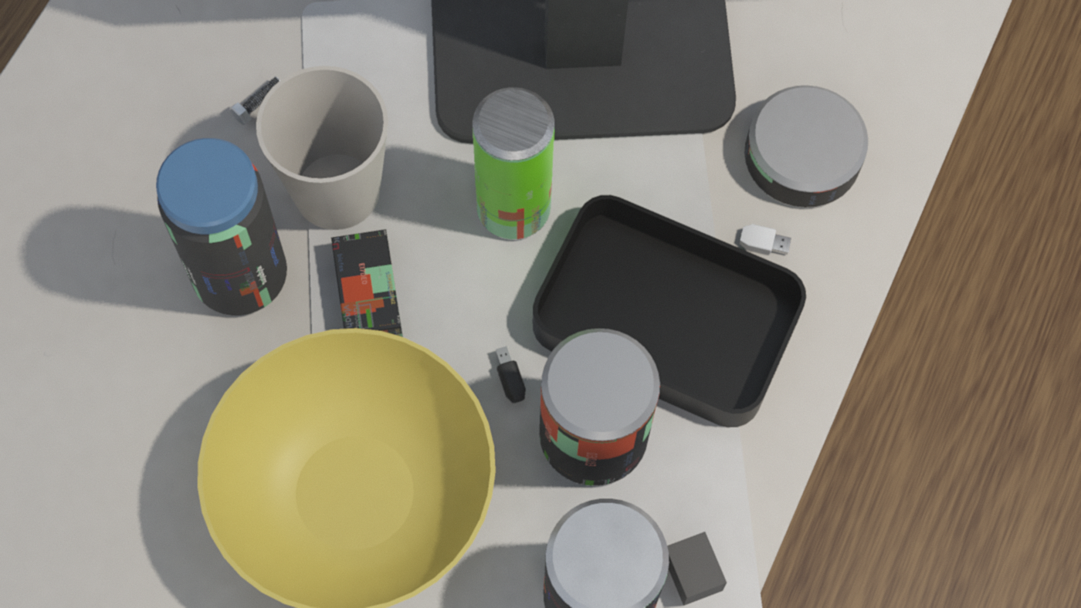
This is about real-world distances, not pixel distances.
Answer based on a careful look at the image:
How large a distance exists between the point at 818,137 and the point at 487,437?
33.0 cm

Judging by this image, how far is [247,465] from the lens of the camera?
3.792 ft

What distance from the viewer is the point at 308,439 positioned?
1181 mm

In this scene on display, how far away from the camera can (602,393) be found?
1086mm

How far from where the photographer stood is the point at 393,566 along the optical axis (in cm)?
114.2

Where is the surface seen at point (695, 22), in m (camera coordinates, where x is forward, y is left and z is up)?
(1.302, -0.115, 0.209)

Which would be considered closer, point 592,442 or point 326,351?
point 592,442

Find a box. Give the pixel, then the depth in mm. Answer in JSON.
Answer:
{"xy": [366, 282], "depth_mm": 1208}

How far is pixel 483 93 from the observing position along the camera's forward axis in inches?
50.29

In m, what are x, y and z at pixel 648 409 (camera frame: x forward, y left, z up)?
(1.084, -0.067, -0.065)

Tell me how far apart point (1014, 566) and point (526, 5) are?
89.0cm

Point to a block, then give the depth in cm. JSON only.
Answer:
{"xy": [695, 569], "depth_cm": 113.3}

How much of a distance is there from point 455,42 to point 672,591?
43.5 centimetres

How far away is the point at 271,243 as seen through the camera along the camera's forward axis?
45.70 inches

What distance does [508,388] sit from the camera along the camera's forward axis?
46.87 inches

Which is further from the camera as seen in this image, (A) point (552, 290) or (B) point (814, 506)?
(B) point (814, 506)

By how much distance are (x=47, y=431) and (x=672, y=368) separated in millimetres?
428

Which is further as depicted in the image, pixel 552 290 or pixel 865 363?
pixel 865 363

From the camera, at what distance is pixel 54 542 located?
3.809 ft
